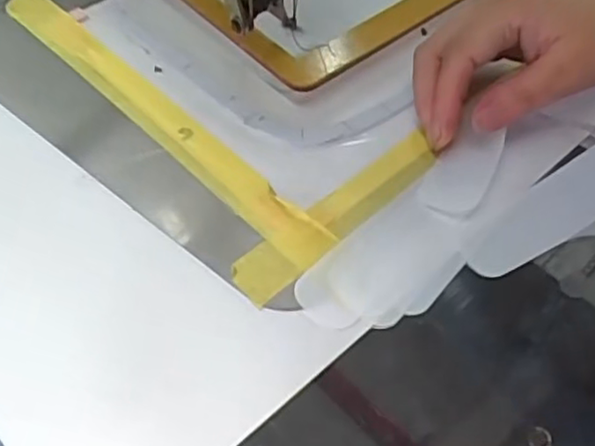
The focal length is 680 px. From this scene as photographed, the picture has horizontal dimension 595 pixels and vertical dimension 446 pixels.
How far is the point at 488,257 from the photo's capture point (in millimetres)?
304

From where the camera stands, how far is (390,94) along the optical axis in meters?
0.36

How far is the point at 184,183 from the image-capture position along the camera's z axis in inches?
12.79

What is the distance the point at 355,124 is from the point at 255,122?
0.05m

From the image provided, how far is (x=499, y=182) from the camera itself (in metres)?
0.33

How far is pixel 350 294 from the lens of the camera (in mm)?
288

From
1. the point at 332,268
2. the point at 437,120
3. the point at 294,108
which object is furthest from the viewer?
the point at 294,108

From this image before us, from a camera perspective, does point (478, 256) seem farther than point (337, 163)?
No

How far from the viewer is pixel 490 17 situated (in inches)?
12.63

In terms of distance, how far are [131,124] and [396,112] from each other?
0.453ft

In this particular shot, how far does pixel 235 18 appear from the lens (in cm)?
29.7

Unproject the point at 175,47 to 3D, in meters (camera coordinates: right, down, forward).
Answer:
(-0.068, -0.098, 0.378)

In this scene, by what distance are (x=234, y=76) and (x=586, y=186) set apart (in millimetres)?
190

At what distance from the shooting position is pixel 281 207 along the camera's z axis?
313 mm

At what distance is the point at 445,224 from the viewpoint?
0.31 meters

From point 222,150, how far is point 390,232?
0.309ft

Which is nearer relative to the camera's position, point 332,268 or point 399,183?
point 332,268

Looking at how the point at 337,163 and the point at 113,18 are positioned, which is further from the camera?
the point at 113,18

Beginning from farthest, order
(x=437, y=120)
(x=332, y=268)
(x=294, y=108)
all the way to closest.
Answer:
(x=294, y=108) > (x=437, y=120) > (x=332, y=268)

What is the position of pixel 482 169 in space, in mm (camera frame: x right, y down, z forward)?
(92, -27, 330)

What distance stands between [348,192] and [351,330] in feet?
0.24

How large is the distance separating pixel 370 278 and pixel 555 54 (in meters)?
0.14

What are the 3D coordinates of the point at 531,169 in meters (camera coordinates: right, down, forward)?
(0.118, -0.027, 0.335)
